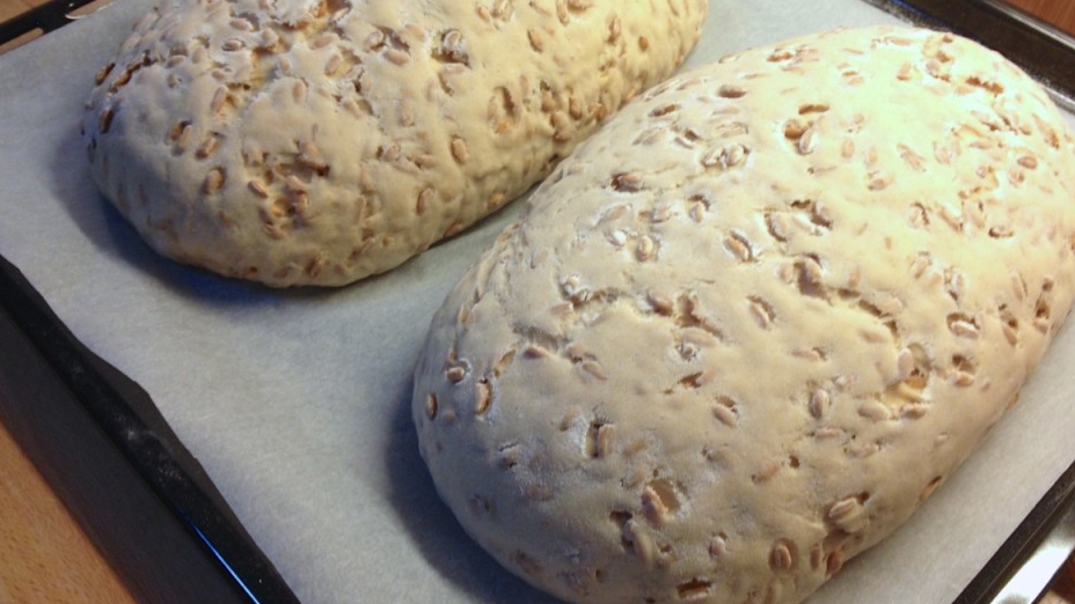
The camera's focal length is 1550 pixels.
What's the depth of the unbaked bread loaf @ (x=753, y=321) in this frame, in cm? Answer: 50.5
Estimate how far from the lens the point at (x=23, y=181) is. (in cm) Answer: 60.9
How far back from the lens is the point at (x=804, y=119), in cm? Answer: 55.0
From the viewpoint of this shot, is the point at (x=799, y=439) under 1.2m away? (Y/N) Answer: Y
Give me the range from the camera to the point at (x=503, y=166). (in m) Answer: 0.610
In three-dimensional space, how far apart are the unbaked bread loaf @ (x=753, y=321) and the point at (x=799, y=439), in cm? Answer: 4.1
